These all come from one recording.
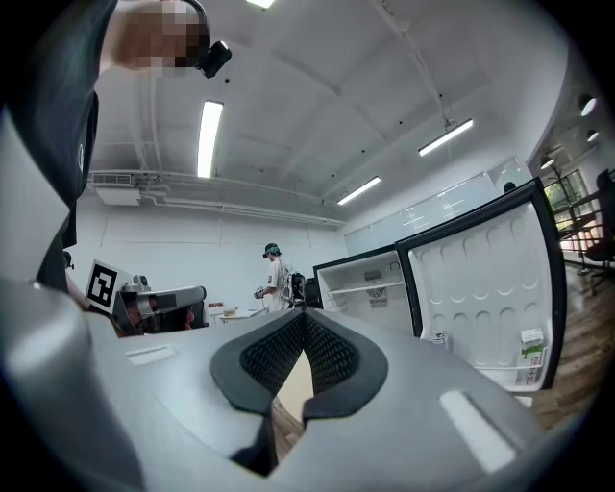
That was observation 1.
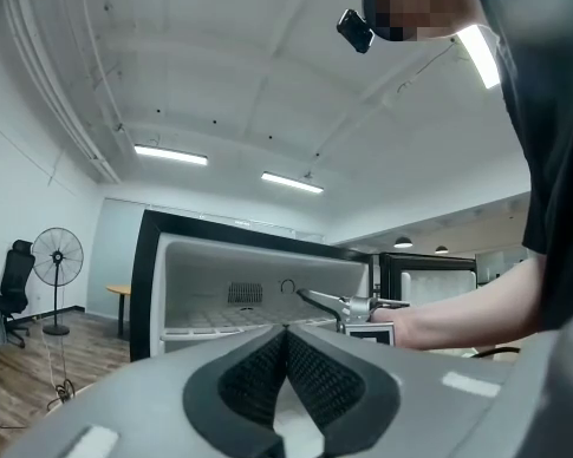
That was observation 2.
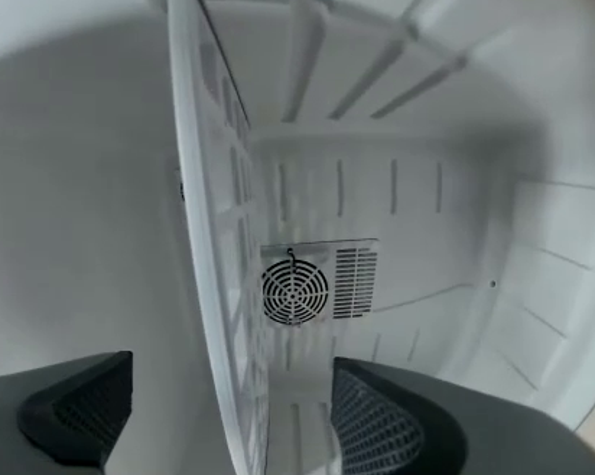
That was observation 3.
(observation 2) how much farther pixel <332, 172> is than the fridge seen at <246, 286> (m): 4.07
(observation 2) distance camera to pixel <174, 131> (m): 3.31
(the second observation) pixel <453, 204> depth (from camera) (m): 2.69
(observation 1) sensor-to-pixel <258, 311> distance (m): 2.19
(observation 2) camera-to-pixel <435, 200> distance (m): 3.02
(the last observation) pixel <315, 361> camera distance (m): 0.29
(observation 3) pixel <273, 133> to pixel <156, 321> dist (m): 0.24
